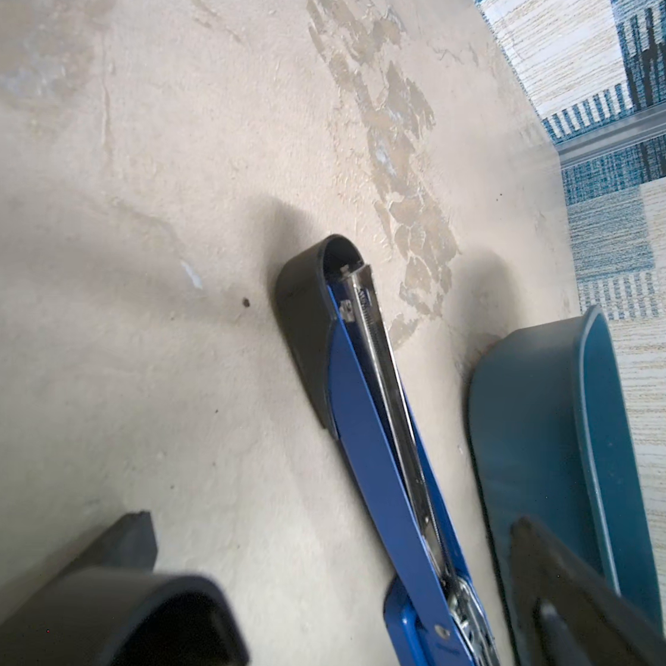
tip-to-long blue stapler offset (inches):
right by 0.1, up by 1.0 and forward by 2.0
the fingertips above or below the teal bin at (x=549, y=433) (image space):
below
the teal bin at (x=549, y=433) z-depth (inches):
8.1
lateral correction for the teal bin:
right
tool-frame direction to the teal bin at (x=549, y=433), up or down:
down
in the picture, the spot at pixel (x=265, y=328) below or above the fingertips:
above
